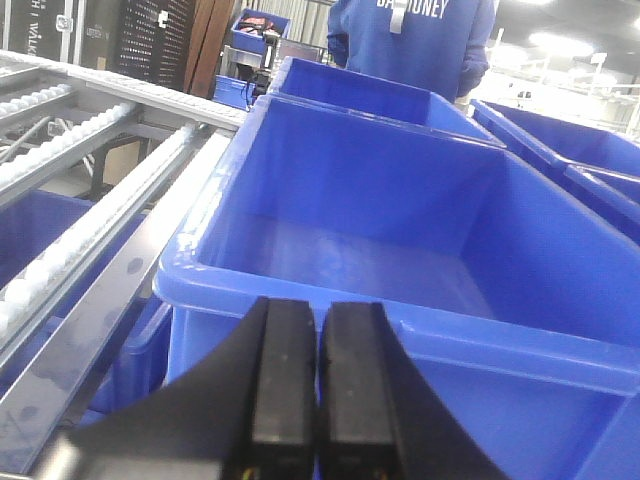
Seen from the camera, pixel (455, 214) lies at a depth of 68 cm.
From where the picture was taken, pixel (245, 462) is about 7 cm away.
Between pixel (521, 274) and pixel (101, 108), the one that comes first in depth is pixel (521, 274).
